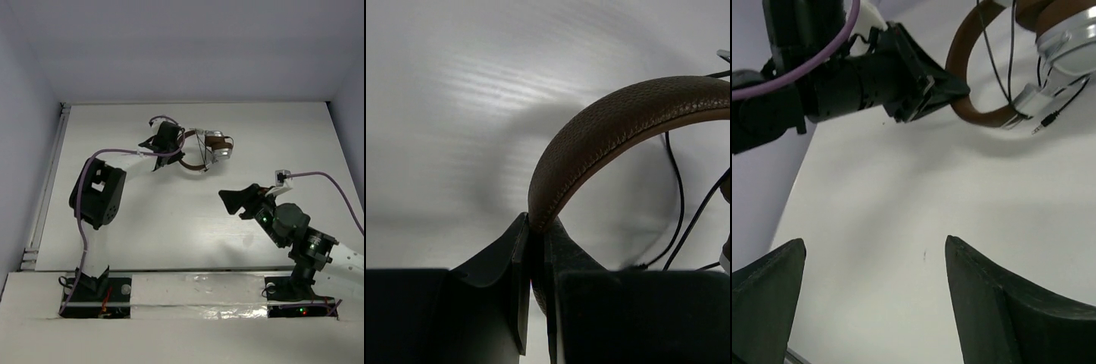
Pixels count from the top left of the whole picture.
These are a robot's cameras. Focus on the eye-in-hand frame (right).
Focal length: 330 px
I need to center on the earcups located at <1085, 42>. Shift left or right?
I'd say right.
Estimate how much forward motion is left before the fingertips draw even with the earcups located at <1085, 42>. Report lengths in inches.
7 inches in the pointing direction.
